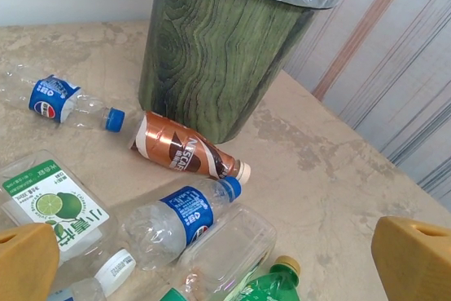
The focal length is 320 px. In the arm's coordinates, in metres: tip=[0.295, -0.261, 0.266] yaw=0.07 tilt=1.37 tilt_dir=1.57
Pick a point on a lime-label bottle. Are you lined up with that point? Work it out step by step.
Lime-label bottle: at (54, 205)
Spot straight below the gripper: below the picture
Offset right in the picture ≈ -0.087 m
Offset up in the picture ≈ 0.129 m
Picture right, in the arm's axes = (cos(yaw), sin(yaw)) = (cos(0.07), sin(0.07)) = (0.998, 0.070)
Picture up, in the arm's axes = (-sin(yaw), cos(yaw)) = (-0.070, 0.998)
Move = offset right × picture right + offset up × picture up = -0.087 × (0.998, 0.070) + 0.129 × (-0.070, 0.998) = (-0.096, 0.123) m
New position = tip + move = (0.295, -0.261) + (-0.096, 0.123) = (0.199, -0.138) m
Length of the move = √((-0.096)² + 0.123²) = 0.156 m
Lined up (within 0.02 m)? 0.156 ≥ 0.02, so no
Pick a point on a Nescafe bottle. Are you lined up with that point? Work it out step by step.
Nescafe bottle: at (180, 151)
Spot straight below the gripper: below the picture
Offset right in the picture ≈ 0.025 m
Offset up in the picture ≈ 0.233 m
Picture right, in the arm's axes = (cos(yaw), sin(yaw)) = (cos(0.07), sin(0.07)) = (0.998, 0.070)
Picture up, in the arm's axes = (-sin(yaw), cos(yaw)) = (-0.070, 0.998)
Move = offset right × picture right + offset up × picture up = 0.025 × (0.998, 0.070) + 0.233 × (-0.070, 0.998) = (0.009, 0.234) m
New position = tip + move = (0.295, -0.261) + (0.009, 0.234) = (0.304, -0.027) m
Length of the move = √(0.009² + 0.234²) = 0.234 m
Lined up (within 0.02 m)? 0.234 ≥ 0.02, so no
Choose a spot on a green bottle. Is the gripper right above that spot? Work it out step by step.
Green bottle: at (269, 295)
Spot straight below the gripper: below the picture
Offset right in the picture ≈ 0.134 m
Offset up in the picture ≈ 0.084 m
Picture right, in the arm's axes = (cos(yaw), sin(yaw)) = (cos(0.07), sin(0.07)) = (0.998, 0.070)
Picture up, in the arm's axes = (-sin(yaw), cos(yaw)) = (-0.070, 0.998)
Move = offset right × picture right + offset up × picture up = 0.134 × (0.998, 0.070) + 0.084 × (-0.070, 0.998) = (0.128, 0.093) m
New position = tip + move = (0.295, -0.261) + (0.128, 0.093) = (0.423, -0.168) m
Length of the move = √(0.128² + 0.093²) = 0.158 m
Lined up (within 0.02 m)? 0.158 ≥ 0.02, so no
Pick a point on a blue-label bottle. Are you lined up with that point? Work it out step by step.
Blue-label bottle: at (176, 219)
Spot straight below the gripper: below the picture
Offset right in the picture ≈ 0.028 m
Offset up in the picture ≈ 0.132 m
Picture right, in the arm's axes = (cos(yaw), sin(yaw)) = (cos(0.07), sin(0.07)) = (0.998, 0.070)
Picture up, in the arm's axes = (-sin(yaw), cos(yaw)) = (-0.070, 0.998)
Move = offset right × picture right + offset up × picture up = 0.028 × (0.998, 0.070) + 0.132 × (-0.070, 0.998) = (0.019, 0.134) m
New position = tip + move = (0.295, -0.261) + (0.019, 0.134) = (0.314, -0.127) m
Length of the move = √(0.019² + 0.134²) = 0.135 m
Lined up (within 0.02 m)? 0.135 ≥ 0.02, so no
